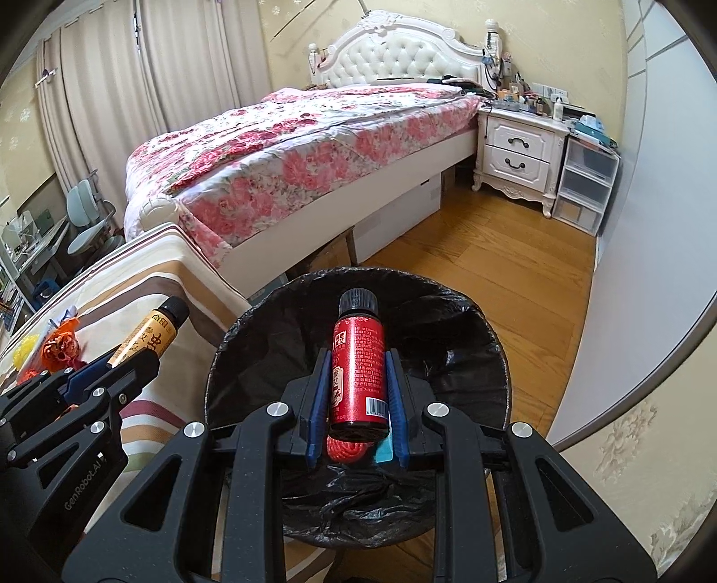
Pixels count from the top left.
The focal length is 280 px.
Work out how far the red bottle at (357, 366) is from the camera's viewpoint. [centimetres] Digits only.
10.4

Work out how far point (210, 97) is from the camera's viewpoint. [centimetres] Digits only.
198.5

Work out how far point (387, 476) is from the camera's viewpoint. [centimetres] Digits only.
21.4

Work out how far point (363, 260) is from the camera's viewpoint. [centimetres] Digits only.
118.5

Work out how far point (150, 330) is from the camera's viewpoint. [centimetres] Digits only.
12.3

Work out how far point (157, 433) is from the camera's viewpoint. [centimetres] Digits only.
13.2

